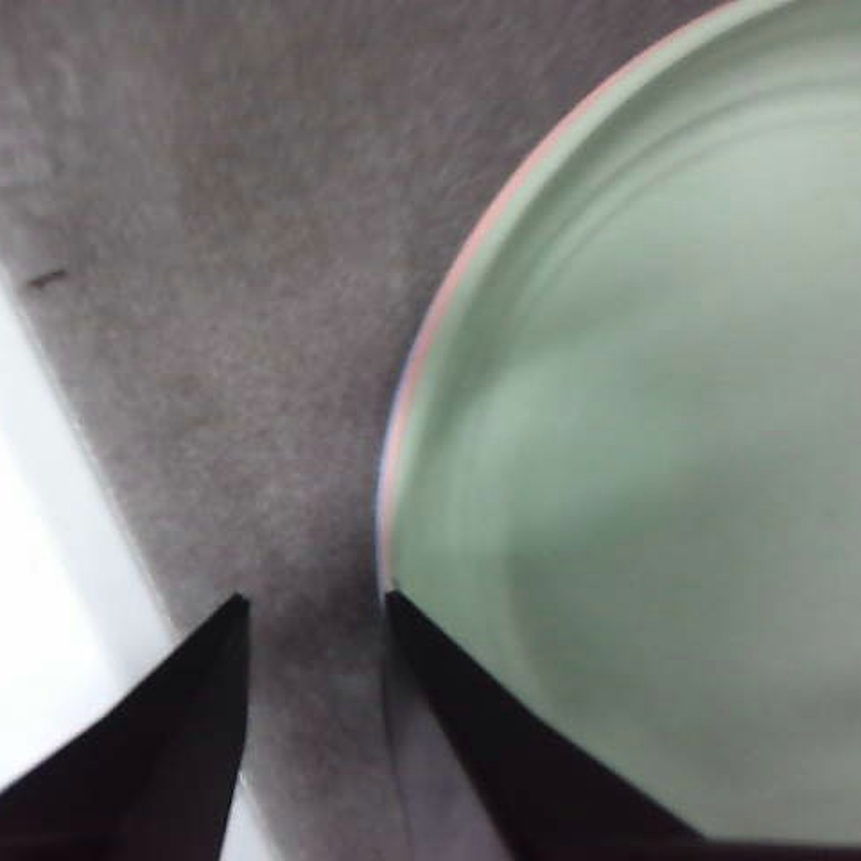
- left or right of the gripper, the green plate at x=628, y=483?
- Aligning the TCP with the green plate at x=628, y=483 requires a shift to the right.
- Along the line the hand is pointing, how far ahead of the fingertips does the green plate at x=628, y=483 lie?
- The gripper's remaining advance to be level with the green plate at x=628, y=483 is 5.8 cm.
